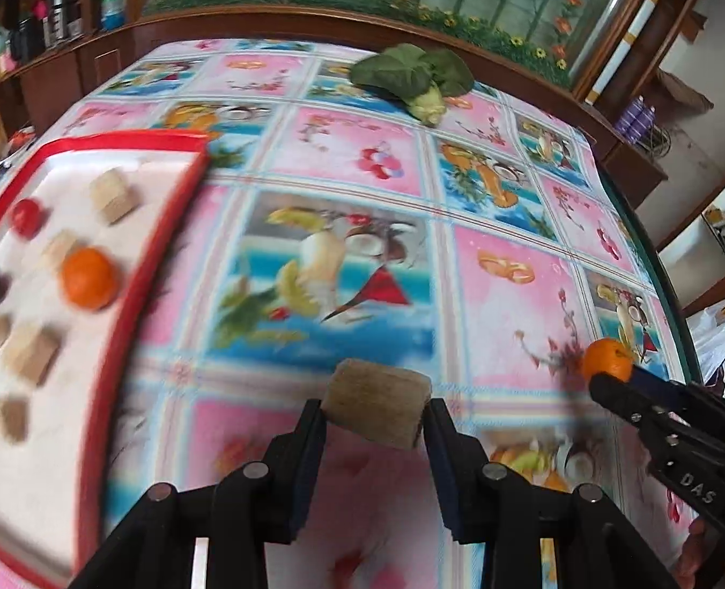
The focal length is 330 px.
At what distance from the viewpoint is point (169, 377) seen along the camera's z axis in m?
0.138

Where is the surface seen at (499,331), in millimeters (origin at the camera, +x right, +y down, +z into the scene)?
(87, 22, 196)

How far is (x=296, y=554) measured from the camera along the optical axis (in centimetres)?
10.7

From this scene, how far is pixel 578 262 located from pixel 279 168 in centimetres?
27.6

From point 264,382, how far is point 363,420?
0.228 feet

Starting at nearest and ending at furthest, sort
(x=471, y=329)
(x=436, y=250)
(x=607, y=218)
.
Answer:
(x=471, y=329)
(x=436, y=250)
(x=607, y=218)

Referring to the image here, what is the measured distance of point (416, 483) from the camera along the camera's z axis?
0.447 ft

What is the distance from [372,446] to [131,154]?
27.6 cm

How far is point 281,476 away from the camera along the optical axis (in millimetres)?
73

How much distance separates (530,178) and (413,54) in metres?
0.198

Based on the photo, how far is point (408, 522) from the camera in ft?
0.409

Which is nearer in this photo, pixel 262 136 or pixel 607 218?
pixel 262 136

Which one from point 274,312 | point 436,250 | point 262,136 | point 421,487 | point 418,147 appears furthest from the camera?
point 418,147

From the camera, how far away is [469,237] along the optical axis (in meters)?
0.236

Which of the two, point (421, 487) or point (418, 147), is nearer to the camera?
point (421, 487)

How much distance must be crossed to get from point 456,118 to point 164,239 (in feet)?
1.184

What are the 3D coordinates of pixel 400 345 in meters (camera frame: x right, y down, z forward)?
(0.021, 0.028, 0.175)

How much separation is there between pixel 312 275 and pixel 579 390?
0.195 m

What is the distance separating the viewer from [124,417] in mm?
120

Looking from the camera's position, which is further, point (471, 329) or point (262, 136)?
point (262, 136)

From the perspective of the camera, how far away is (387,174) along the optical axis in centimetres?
25.6

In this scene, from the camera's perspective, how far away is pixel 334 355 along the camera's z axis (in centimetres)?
16.4

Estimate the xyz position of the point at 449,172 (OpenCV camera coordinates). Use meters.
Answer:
(0.079, -0.113, 0.281)
